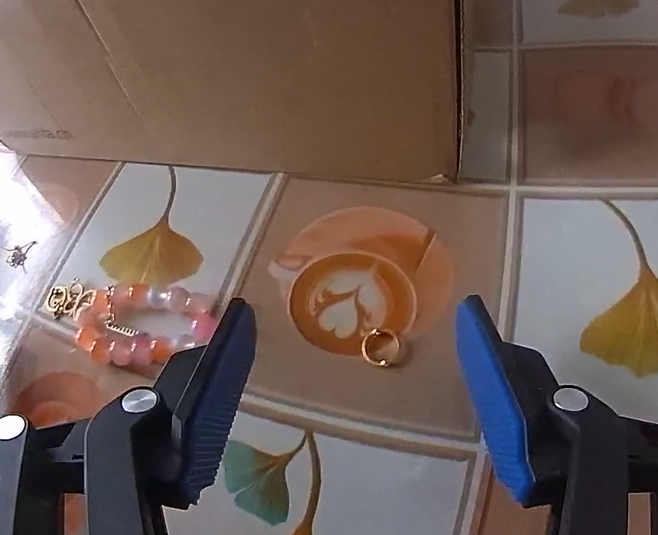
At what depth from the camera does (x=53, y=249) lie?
20.9 centimetres

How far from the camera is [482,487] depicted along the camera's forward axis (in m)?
0.12

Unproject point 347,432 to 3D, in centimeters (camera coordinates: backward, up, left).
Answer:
(-13.9, -5.1, -0.5)

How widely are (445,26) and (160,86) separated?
11.5cm

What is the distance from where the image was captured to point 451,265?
161 millimetres

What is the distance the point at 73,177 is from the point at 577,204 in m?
0.25

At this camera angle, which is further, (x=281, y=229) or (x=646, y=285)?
(x=281, y=229)

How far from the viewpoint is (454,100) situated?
14.1cm

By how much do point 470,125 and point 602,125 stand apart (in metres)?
0.06

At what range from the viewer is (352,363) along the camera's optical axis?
0.15 metres

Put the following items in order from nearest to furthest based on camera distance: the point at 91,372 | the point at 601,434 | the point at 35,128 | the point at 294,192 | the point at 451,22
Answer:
the point at 601,434 → the point at 451,22 → the point at 91,372 → the point at 294,192 → the point at 35,128

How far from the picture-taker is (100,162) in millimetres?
236

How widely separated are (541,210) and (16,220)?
0.884 ft

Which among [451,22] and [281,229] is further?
[281,229]

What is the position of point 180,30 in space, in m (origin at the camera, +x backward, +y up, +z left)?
(-0.141, 0.080, 0.053)

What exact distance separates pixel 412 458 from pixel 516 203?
100mm

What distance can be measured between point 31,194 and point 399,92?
22.1 centimetres

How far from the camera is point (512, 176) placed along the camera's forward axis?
0.17 metres

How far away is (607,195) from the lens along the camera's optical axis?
0.15 m

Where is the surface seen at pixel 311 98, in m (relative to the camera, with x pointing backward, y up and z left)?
(-0.156, 0.059, 0.006)

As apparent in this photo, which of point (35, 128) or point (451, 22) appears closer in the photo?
point (451, 22)

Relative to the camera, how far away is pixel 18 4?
0.467 feet

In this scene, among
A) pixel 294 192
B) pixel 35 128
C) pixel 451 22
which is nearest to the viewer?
pixel 451 22
